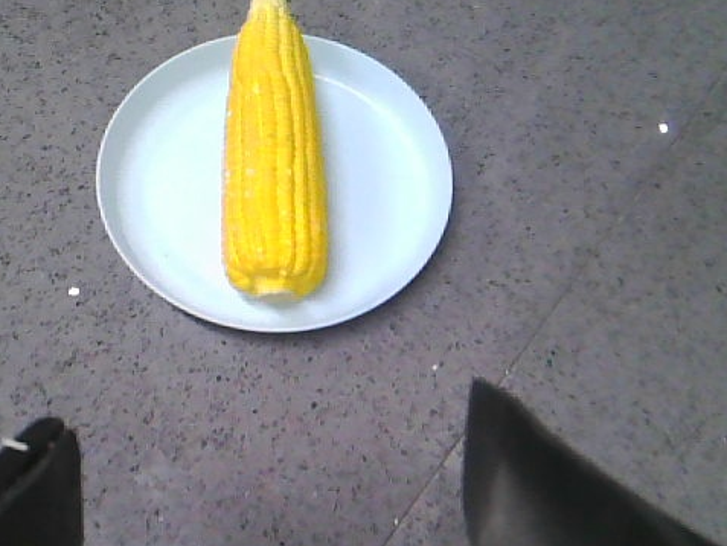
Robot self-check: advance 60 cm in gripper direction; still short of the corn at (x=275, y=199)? no
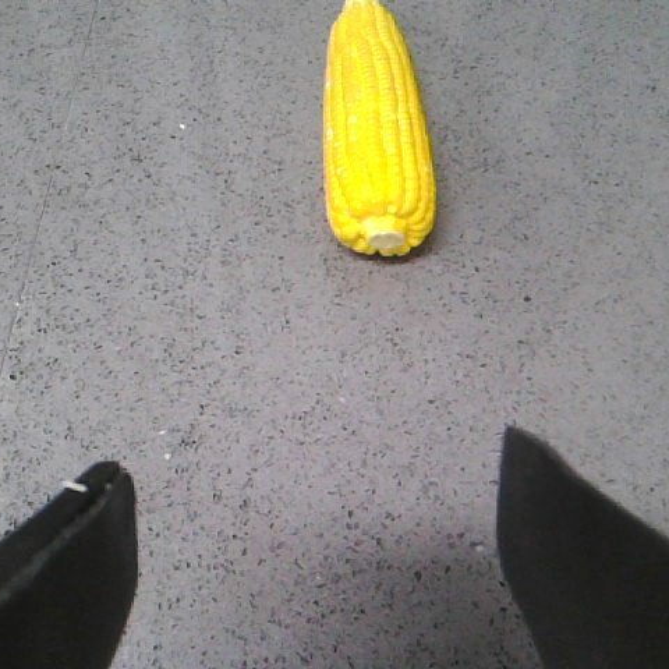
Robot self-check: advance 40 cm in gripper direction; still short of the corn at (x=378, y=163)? no
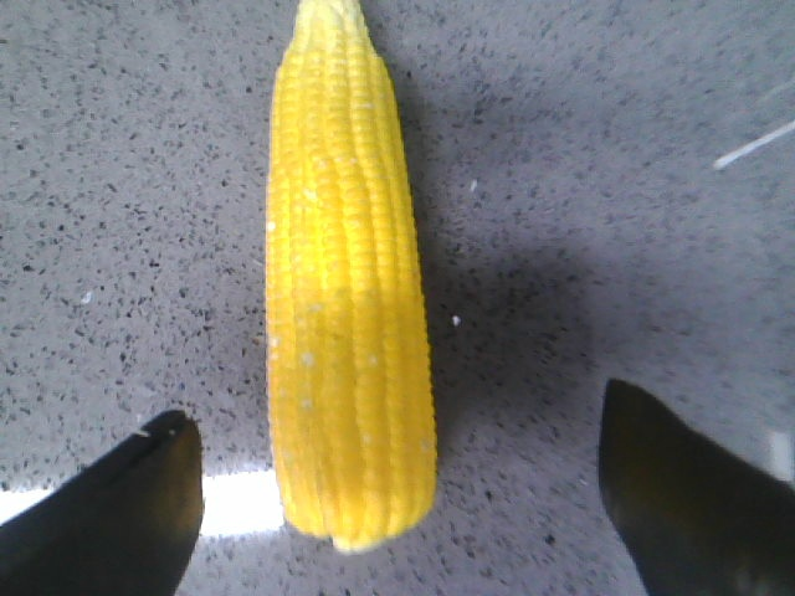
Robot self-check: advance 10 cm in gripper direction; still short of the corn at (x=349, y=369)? no
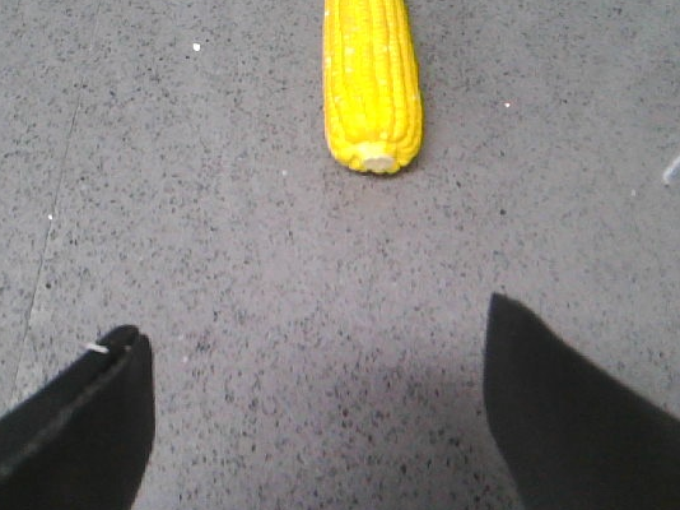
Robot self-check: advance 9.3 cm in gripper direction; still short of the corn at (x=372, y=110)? yes
